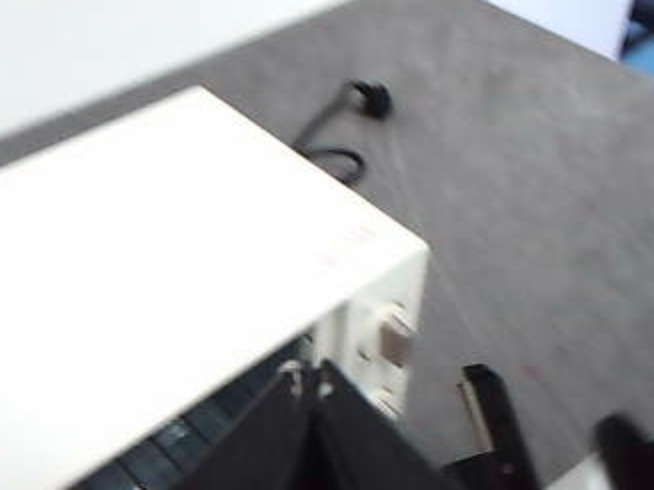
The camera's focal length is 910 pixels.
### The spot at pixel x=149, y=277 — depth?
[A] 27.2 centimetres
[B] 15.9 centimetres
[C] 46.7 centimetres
[C]

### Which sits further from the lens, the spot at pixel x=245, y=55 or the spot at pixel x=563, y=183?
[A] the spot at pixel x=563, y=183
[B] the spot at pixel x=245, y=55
[B]

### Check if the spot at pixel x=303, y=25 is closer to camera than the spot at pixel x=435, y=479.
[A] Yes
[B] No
[B]

